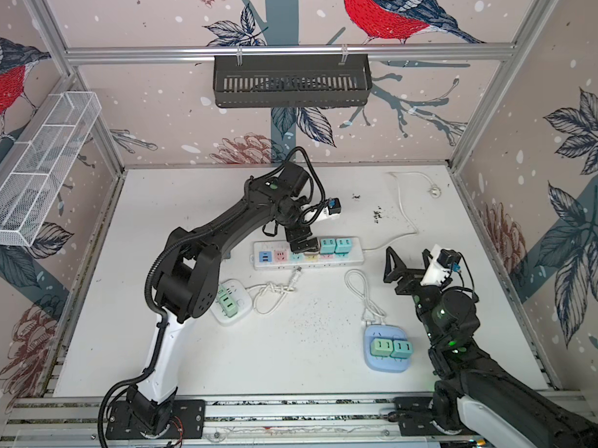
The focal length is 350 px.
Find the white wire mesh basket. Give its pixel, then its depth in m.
(30, 178), 0.778 m
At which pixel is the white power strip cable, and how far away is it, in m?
(396, 220), 1.083 m
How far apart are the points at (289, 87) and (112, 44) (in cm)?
50.0
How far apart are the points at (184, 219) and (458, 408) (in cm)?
81.9
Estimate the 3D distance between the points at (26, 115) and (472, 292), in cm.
104.8
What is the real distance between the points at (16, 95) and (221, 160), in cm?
61.9
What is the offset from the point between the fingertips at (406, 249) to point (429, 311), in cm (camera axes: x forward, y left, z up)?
-12.0, 0.0, -10.4
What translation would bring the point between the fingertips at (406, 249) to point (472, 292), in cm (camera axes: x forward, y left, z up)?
-16.9, -5.7, -5.2
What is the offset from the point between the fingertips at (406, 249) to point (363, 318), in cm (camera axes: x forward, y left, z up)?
6.0, 8.4, -18.2
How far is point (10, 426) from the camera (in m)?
0.753
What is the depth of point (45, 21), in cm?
86.0
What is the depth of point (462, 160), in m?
1.226
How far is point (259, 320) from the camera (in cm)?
89.0
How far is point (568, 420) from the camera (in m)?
0.465
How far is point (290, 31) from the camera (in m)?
0.938
